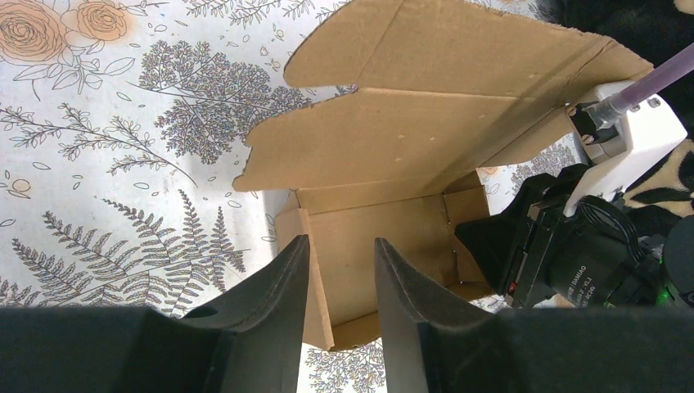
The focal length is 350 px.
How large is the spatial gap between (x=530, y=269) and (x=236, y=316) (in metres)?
0.218

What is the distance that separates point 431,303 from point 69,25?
27.2 centimetres

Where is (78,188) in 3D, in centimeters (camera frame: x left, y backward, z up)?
(16.2, -20.9, 0.7)

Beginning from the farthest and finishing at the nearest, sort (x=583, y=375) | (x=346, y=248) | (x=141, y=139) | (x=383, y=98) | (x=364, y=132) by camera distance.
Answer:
1. (x=346, y=248)
2. (x=141, y=139)
3. (x=364, y=132)
4. (x=383, y=98)
5. (x=583, y=375)

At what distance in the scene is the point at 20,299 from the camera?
0.191 metres

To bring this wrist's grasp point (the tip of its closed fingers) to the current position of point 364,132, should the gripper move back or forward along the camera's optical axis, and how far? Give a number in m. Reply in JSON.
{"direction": "forward", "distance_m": 0.027}

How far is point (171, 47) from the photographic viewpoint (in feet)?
0.805

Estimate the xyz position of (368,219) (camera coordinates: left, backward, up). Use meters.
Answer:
(-0.017, -0.302, -0.016)

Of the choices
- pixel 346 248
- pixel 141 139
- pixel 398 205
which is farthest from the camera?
pixel 398 205

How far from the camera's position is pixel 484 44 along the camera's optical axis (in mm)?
139

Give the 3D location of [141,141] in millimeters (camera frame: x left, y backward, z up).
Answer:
(136, -229, 39)

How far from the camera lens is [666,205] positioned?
0.431 metres

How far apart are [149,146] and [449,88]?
0.192 m

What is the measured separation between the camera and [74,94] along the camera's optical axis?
0.214m

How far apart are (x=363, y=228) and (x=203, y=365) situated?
0.253m

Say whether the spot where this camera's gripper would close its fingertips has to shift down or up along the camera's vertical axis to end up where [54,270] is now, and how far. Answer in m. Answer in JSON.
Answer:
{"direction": "down", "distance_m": 0.021}

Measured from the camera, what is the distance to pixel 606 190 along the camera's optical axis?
21.0 centimetres

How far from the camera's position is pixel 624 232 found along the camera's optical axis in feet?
0.674

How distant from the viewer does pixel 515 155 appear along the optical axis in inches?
10.83

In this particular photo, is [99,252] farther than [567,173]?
No

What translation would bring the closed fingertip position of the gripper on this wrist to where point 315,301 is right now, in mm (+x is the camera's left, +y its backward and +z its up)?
(18, -63, -42)

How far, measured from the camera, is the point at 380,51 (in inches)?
4.95

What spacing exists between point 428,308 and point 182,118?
0.228m

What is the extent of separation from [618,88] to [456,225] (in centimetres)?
16.5

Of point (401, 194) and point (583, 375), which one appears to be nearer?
point (583, 375)

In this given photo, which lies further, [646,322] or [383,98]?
[383,98]

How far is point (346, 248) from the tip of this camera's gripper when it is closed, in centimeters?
14.2
